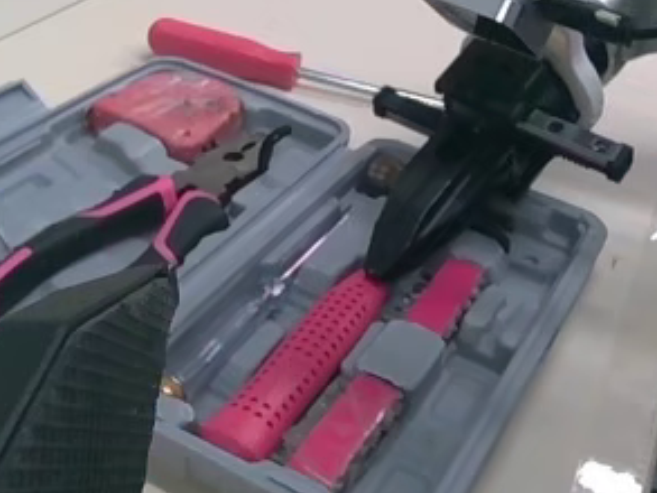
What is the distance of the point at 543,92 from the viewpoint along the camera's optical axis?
345 mm

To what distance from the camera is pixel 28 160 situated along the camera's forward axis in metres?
0.381

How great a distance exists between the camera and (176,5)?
21.62 inches

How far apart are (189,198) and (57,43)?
0.191 m

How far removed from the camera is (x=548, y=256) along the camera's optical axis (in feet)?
1.175

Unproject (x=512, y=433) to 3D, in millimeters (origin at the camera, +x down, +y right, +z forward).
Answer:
(62, 61, 290)

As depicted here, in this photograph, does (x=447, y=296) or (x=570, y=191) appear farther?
(x=570, y=191)

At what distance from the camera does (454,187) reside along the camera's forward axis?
346 millimetres

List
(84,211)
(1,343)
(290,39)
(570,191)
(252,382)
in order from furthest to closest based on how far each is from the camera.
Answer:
1. (290,39)
2. (570,191)
3. (84,211)
4. (252,382)
5. (1,343)

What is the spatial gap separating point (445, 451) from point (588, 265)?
11.6 centimetres

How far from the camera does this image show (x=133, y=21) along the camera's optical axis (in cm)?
52.8

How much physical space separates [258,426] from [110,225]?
0.115 metres

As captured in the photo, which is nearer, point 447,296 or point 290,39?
point 447,296

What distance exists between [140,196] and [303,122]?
0.331 feet

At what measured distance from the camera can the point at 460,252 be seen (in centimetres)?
35.0

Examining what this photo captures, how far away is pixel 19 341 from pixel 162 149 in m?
0.323

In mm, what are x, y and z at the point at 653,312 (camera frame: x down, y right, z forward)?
(26, 131, 347)

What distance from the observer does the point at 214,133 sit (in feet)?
1.329

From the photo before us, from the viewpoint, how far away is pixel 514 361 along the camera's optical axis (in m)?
0.298

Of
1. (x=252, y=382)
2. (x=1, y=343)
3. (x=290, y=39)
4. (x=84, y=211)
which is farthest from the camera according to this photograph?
(x=290, y=39)

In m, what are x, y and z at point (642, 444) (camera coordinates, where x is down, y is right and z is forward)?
(0.067, 0.105, 0.291)

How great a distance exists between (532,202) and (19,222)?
0.209 m
